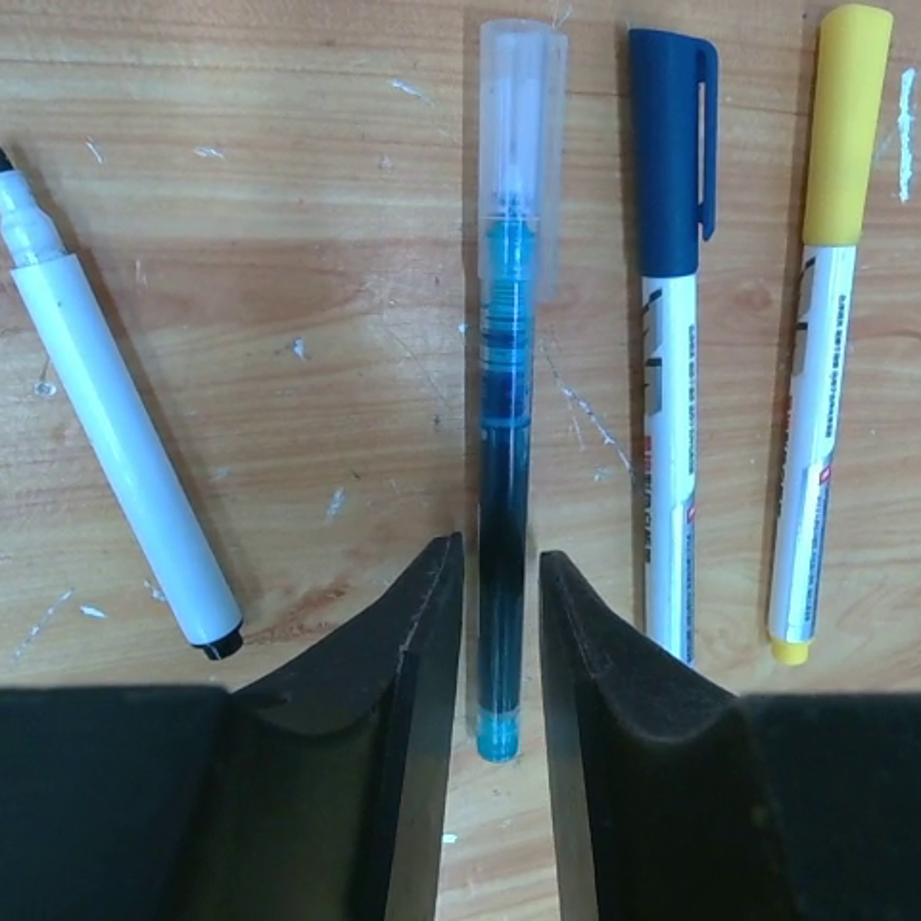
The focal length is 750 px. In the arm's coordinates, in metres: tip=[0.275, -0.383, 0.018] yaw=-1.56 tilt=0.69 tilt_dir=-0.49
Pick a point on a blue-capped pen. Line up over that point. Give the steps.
Blue-capped pen: at (666, 386)
Spot straight below the gripper: (495, 560)
Error right in the picture ≈ 0.032 m
Error up in the picture ≈ 0.035 m
Picture right, in the arm's axes = (cos(yaw), sin(yaw)) = (cos(-1.56), sin(-1.56)) = (0.011, -1.000)
Picture up, in the arm's axes = (-sin(yaw), cos(yaw)) = (1.000, 0.011)
Move = error right × picture right + error up × picture up = 0.032 × (0.011, -1.000) + 0.035 × (1.000, 0.011) = (0.035, -0.032) m
Target = tip + move = (0.275, -0.383) + (0.035, -0.032) = (0.310, -0.415) m
Length of the move = √(0.035² + (-0.032)²) = 0.047 m
Already lined up (within 0.02 m)? 0.047 ≥ 0.02, so no
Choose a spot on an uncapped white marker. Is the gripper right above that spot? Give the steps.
Uncapped white marker: at (114, 413)
Spot straight below the gripper: (495, 560)
Error right in the picture ≈ -0.065 m
Error up in the picture ≈ 0.035 m
Picture right, in the arm's axes = (cos(yaw), sin(yaw)) = (cos(-1.56), sin(-1.56)) = (0.011, -1.000)
Picture up, in the arm's axes = (-sin(yaw), cos(yaw)) = (1.000, 0.011)
Move = error right × picture right + error up × picture up = -0.065 × (0.011, -1.000) + 0.035 × (1.000, 0.011) = (0.034, 0.065) m
Target = tip + move = (0.275, -0.383) + (0.034, 0.065) = (0.309, -0.318) m
Length of the move = √(0.034² + 0.065²) = 0.073 m
Lined up (within 0.02 m)? 0.073 ≥ 0.02, so no
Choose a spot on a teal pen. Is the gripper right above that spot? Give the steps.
Teal pen: at (503, 442)
Spot straight below the gripper: (495, 560)
Error right in the picture ≈ -0.001 m
Error up in the picture ≈ 0.025 m
Picture right, in the arm's axes = (cos(yaw), sin(yaw)) = (cos(-1.56), sin(-1.56)) = (0.011, -1.000)
Picture up, in the arm's axes = (-sin(yaw), cos(yaw)) = (1.000, 0.011)
Move = error right × picture right + error up × picture up = -0.001 × (0.011, -1.000) + 0.025 × (1.000, 0.011) = (0.025, 0.001) m
Target = tip + move = (0.275, -0.383) + (0.025, 0.001) = (0.300, -0.382) m
Length of the move = √(0.025² + 0.001²) = 0.025 m
Lined up (within 0.02 m)? 0.025 ≥ 0.02, so no
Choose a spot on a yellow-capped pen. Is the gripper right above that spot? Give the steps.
Yellow-capped pen: at (824, 346)
Spot straight below the gripper: (495, 560)
Error right in the picture ≈ 0.069 m
Error up in the picture ≈ 0.041 m
Picture right, in the arm's axes = (cos(yaw), sin(yaw)) = (cos(-1.56), sin(-1.56)) = (0.011, -1.000)
Picture up, in the arm's axes = (-sin(yaw), cos(yaw)) = (1.000, 0.011)
Move = error right × picture right + error up × picture up = 0.069 × (0.011, -1.000) + 0.041 × (1.000, 0.011) = (0.042, -0.069) m
Target = tip + move = (0.275, -0.383) + (0.042, -0.069) = (0.317, -0.452) m
Length of the move = √(0.042² + (-0.069)²) = 0.081 m
Lined up (within 0.02 m)? 0.081 ≥ 0.02, so no
